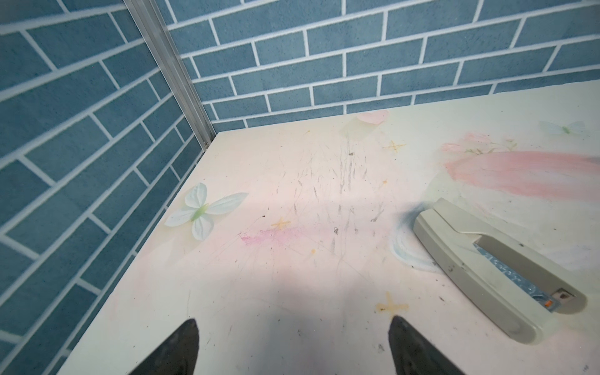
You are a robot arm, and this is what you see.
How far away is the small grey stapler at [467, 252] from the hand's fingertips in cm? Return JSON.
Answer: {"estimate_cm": 15.0}
